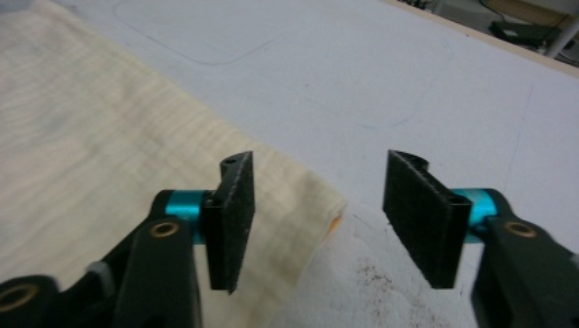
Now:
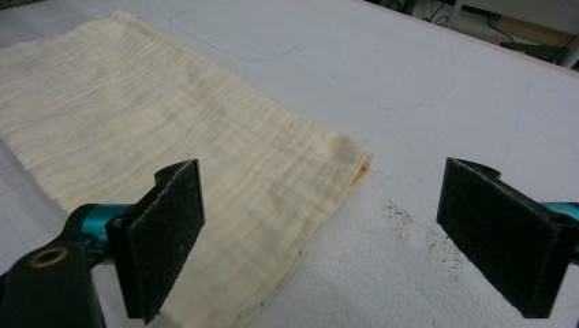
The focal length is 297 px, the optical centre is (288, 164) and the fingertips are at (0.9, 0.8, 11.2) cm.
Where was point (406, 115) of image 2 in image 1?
[390, 135]
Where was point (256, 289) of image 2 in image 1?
out of view
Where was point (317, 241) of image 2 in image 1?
out of view
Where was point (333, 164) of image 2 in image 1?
[294, 220]
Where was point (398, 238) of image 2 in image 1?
[375, 315]
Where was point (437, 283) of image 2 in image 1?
out of view
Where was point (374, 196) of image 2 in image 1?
[348, 253]
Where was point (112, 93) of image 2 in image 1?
[20, 116]
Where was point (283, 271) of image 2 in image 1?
out of view
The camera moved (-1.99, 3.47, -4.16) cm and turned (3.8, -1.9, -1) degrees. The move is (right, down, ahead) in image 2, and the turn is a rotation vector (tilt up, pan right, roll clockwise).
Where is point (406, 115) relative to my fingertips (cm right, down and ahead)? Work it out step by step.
In image 1: (390, 135)
Lens distortion: small
Corrected for the turn = (390, 135) rotated by (-3.8, 1.9, 1) degrees = (401, 156)
Shift in y = 156 − 115 = 41 px
Pixels from centre = 156 − 164 = -8 px
Depth = (focal length × move down − pixels from centre × move ahead) ÷ shift = (297 × 3.47 − (-8) × (-4.16)) ÷ 41 = (1030.59 − 33.28) ÷ 41 = 997.31 ÷ 41 = 24.3 cm
Right of the camera = (x − centre x) × depth ÷ focal length = (406 − 288) × 24.3 ÷ 297 = 9.7 cm
Down from the camera = (y − centre y) × depth ÷ focal length = (115 − 164) × 24.3 ÷ 297 = -4.0 cm
From the fingertips = (right, down, depth) − fingertips = (9.7, -4.0, 24.3) − (0.9, 0.8, 11.2) = (8.8, -4.8, 13.1) cm
Is that point where the fingertips would close? no
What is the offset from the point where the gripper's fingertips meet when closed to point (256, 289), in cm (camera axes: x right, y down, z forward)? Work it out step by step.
In image 1: out of view, so can't triangulate
Depth by eye ≈ 13.6 cm
Right of the camera = (x − centre x) × depth ÷ focal length = (256 − 288) × 13.6 ÷ 297 = -1.5 cm
Down from the camera = (y − centre y) × depth ÷ focal length = (289 − 164) × 13.6 ÷ 297 = 5.7 cm
From the fingertips = (right, down, depth) − fingertips = (-1.5, 5.7, 13.6) − (0.9, 0.8, 11.2) = (-2.4, 4.9, 2.4) cm
Is that point where the fingertips would close? no
